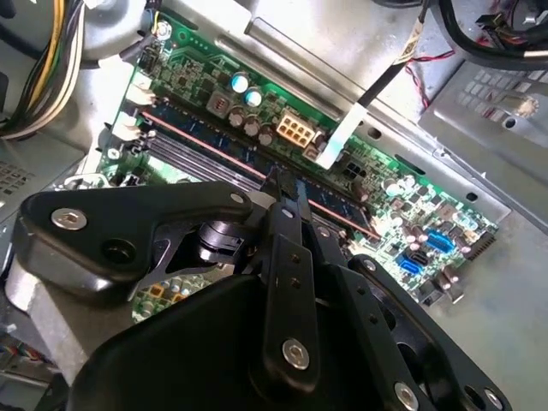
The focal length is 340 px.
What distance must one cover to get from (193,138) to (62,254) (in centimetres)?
10.5

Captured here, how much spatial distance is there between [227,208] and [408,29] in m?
0.147

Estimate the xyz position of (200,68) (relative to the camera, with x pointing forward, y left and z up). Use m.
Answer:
(0.171, 0.037, 0.069)

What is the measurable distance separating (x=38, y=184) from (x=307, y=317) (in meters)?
0.153

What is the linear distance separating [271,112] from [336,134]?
0.037 metres

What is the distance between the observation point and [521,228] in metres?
0.218

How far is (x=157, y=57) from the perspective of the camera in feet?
0.550

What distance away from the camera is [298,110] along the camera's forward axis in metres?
0.183

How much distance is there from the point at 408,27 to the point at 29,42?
0.644 ft

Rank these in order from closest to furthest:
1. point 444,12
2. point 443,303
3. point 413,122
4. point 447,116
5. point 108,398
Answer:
point 108,398 < point 444,12 < point 447,116 < point 413,122 < point 443,303

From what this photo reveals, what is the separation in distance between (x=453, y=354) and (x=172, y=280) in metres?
0.193

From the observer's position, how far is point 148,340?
6.0 centimetres

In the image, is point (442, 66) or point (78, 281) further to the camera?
point (442, 66)

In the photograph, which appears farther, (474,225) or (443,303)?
(443,303)

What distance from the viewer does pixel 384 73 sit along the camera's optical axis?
16.5 cm

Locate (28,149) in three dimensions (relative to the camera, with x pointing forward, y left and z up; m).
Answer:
(0.176, 0.129, 0.029)

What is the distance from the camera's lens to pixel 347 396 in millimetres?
67

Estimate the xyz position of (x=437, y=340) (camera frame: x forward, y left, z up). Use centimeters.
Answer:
(9.2, -4.5, -3.7)

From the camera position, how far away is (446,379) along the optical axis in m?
0.081

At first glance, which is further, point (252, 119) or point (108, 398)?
point (252, 119)

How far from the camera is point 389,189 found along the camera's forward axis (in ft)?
0.659

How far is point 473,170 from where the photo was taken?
14.7cm

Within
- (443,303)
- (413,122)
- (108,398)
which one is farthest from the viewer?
(443,303)
